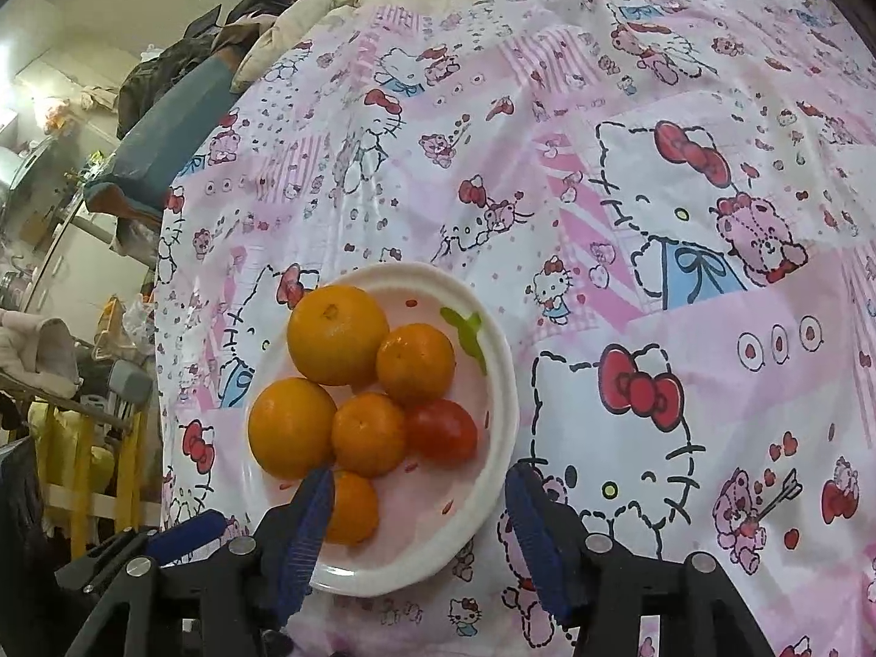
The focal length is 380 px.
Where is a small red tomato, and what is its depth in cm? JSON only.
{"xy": [442, 432], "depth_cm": 17.5}
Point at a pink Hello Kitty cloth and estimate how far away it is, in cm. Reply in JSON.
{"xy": [669, 173], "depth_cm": 16.0}
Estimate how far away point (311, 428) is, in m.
0.199
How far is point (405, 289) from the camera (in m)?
0.223
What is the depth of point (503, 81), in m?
0.250
